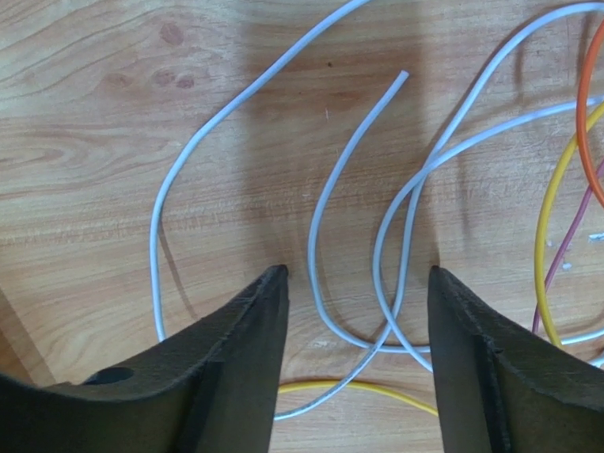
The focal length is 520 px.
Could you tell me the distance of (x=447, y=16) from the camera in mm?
114

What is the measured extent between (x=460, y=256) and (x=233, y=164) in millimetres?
69

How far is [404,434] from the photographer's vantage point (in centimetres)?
18.4

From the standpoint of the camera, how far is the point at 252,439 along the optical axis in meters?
0.102

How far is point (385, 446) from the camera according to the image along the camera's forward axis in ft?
0.616

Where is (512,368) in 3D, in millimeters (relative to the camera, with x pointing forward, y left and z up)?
(75, -32, -22)

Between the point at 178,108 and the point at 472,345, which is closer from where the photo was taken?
the point at 472,345

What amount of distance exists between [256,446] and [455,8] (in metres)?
0.104

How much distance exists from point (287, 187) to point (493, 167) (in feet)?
0.181

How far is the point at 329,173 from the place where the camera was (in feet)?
0.449

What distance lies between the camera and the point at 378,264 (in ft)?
0.484

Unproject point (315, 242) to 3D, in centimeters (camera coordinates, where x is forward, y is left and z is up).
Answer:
(13.9, -0.4, -0.4)

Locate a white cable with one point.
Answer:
[370, 119]

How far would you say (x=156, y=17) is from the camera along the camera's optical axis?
0.402ft

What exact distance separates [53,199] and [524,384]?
132 millimetres

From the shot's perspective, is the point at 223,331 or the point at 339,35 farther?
the point at 339,35

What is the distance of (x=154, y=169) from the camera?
142 mm

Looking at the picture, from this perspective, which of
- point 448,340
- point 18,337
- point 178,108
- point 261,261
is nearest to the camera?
point 448,340
